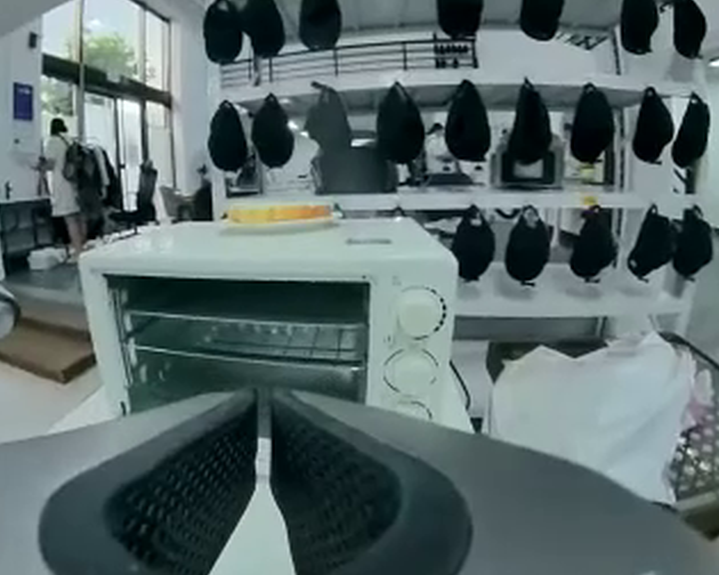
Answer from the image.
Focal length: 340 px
Q1. I want to know how far point (455, 199) is from the camera. Use metres. Roughly is fine.
A1. 1.2 meters

Q2. Camera-to-point (78, 119) range in metres? Roughly is fine.
A2. 3.4 meters

Q3. Camera distance of point (51, 220) in metres? Roughly is fine.
A3. 3.0 meters

Q4. Along the viewing direction, how far away is point (380, 297) in metres? Roughly is fine.
A4. 0.3 meters

Q5. the depth at point (425, 322) in metres? Roughly is fine.
A5. 0.3 meters

Q6. Let me know the depth of point (551, 151). Use metres. Roughly is fine.
A6. 1.4 meters

Q7. Is point (69, 17) less than 1 meter away from where the picture was taken? (yes/no)
A7. no

